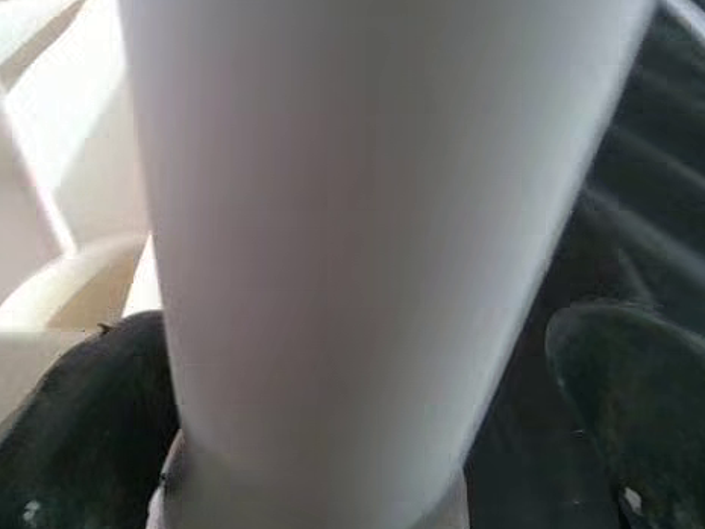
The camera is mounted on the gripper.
Q: From pixel (440, 507), how far is pixel (203, 507)? Use cm.
A: 2.9 cm.
Q: Estimate depth: pixel (72, 406). Use cm.
A: 6.6 cm.
Q: Pixel (393, 391) — depth? Use cm.
A: 5.9 cm.
Q: Find the distance between pixel (273, 522) and the camera. Use cm.
A: 6.9 cm.
Q: How far is it from pixel (607, 314) over to pixel (229, 507)? Use cm.
A: 5.6 cm.
